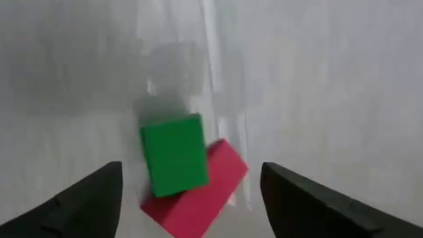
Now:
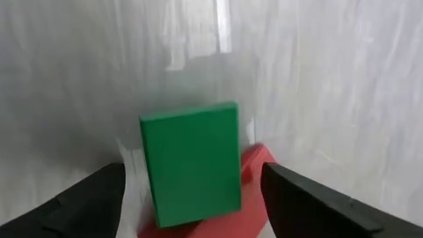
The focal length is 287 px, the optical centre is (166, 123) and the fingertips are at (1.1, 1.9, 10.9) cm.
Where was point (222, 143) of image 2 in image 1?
[191, 139]
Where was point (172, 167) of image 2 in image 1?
[161, 154]
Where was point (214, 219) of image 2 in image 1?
[193, 190]
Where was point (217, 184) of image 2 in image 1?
[191, 165]
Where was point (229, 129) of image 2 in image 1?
[195, 130]
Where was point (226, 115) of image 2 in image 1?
[192, 121]
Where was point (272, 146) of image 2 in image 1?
[229, 140]
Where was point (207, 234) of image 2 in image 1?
[189, 200]
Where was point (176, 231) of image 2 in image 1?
[167, 199]
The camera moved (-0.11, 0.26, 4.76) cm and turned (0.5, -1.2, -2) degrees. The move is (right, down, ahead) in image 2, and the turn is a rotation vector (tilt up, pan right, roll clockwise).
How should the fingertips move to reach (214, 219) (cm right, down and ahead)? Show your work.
In image 1: (193, 190)
Lens distortion: small
Without the rotation = (193, 190) rotated by (-0.5, 1.2, 2) degrees = (197, 194)
Parallax in y = 194 − 219 = -25 px
Pixels from centre = 194 − 123 = 71 px
Depth = (focal length × move down − pixels from centre × move ahead) / parallax = (287 × 0.26 − 71 × 4.76) / (-25) = (74.62 − 337.96) / (-25) = -263.34 / (-25) = 10.5 cm
Right of the camera = (x − centre x) × depth / focal length = (214 − 166) × 10.5 / 287 = 1.8 cm
Down from the camera = (y − centre y) × depth / focal length = (219 − 123) × 10.5 / 287 = 3.5 cm
From the fingertips = (right, down, depth) − fingertips = (1.8, 3.5, 10.5) − (1.1, 1.9, 10.9) = (0.7, 1.6, -0.4) cm
Between the fingers? maybe
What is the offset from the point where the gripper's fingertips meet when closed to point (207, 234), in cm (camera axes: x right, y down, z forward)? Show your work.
In image 1: (189, 200)
Lens distortion: small
Without the rotation = (189, 200) rotated by (-0.5, 1.2, 2) degrees = (192, 204)
Parallax in y = 204 − 234 = -30 px
Pixels from centre = 204 − 123 = 81 px
Depth = (focal length × move down − pixels from centre × move ahead) / parallax = (287 × 0.26 − 81 × 4.76) / (-30) = (74.62 − 385.56) / (-30) = -310.94 / (-30) = 10.4 cm
Right of the camera = (x − centre x) × depth / focal length = (207 − 166) × 10.4 / 287 = 1.5 cm
Down from the camera = (y − centre y) × depth / focal length = (234 − 123) × 10.4 / 287 = 4.0 cm
From the fingertips = (right, down, depth) − fingertips = (1.5, 4.0, 10.4) − (1.1, 1.9, 10.9) = (0.4, 2.1, -0.5) cm
Between the fingers? no
